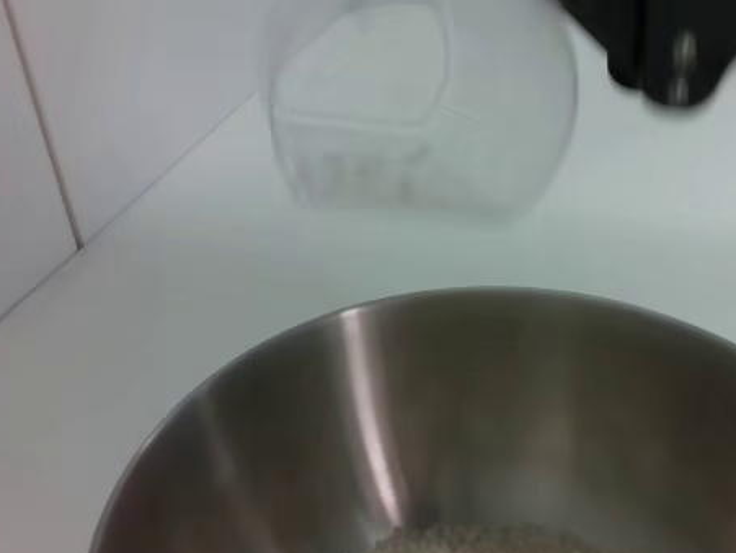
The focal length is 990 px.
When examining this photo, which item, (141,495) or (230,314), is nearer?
(141,495)

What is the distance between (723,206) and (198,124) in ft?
1.087

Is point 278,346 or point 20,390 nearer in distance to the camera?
point 278,346

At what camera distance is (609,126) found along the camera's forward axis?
0.633m

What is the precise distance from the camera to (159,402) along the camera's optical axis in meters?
0.458

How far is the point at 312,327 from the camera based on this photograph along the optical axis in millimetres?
346

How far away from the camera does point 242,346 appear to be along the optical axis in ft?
1.590

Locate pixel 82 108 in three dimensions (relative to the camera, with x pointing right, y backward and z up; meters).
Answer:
(-0.157, -0.550, 0.092)

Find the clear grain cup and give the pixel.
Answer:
(418, 100)

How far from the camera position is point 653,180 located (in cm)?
57.5

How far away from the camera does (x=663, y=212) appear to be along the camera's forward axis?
1.796 feet

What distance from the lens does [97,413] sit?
0.455 metres

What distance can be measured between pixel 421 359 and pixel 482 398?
27 mm

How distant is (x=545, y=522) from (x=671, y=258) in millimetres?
199

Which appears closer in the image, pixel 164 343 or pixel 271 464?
pixel 271 464

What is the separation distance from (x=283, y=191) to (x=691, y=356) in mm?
326

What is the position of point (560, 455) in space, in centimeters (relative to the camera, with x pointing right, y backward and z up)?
(7.0, -36.3, -6.6)

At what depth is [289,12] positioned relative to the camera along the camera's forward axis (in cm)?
74.8
